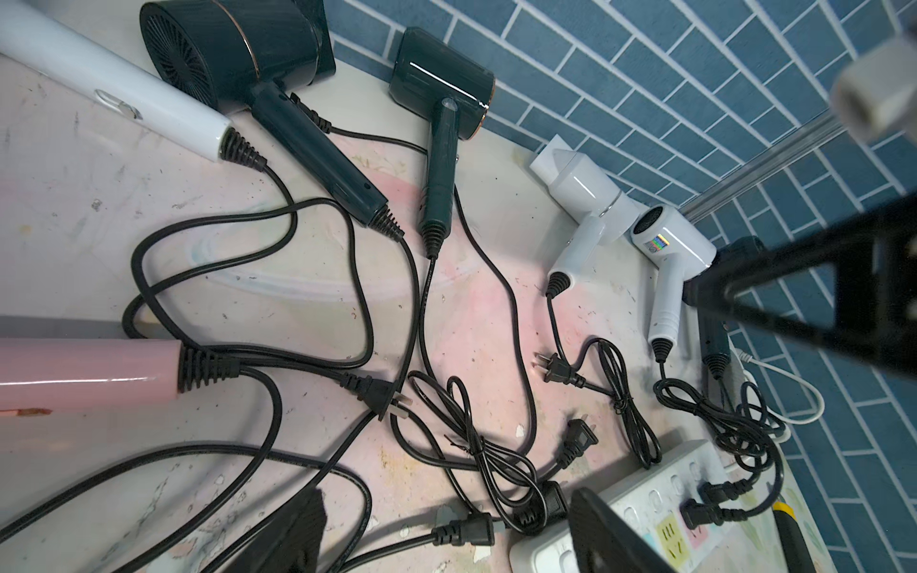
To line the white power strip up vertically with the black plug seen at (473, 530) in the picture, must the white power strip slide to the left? yes
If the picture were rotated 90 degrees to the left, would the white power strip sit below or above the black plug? above
